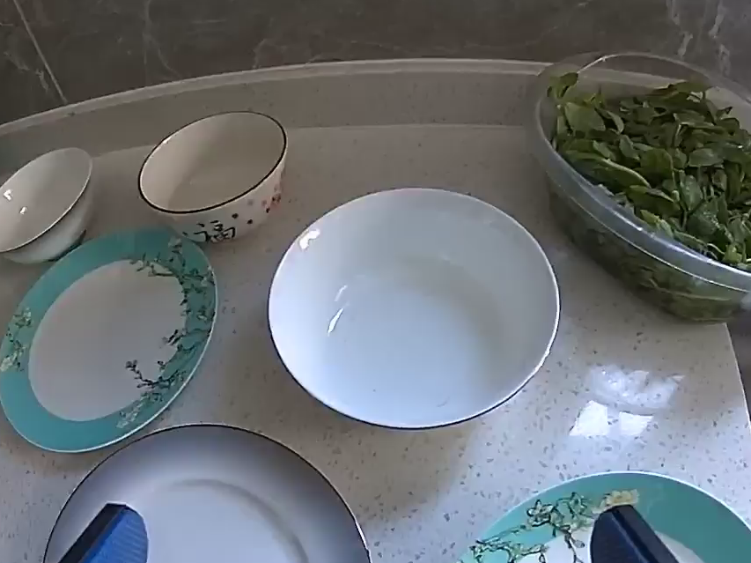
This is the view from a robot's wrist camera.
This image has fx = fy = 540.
(1) For grasp planning, which is the physically smaller object: the large white bowl at <411, 307> or the small white bowl at <211, 180>?
Solution: The small white bowl.
(2) To land on the large white bowl at <411, 307>, should the small white bowl at <211, 180> move up or down on screen?
Solution: Down.
(3) in the frame, does the large white bowl at <411, 307> sit left or right of the small white bowl at <211, 180>?
Solution: Right.
(4) Which side of the large white bowl at <411, 307> is the teal floral plate at <108, 335> on in the image, left or right?
Solution: Left.
(5) Down or up in the picture: which way must the teal floral plate at <108, 335> go to end up at the small white bowl at <211, 180>?
Solution: Up.
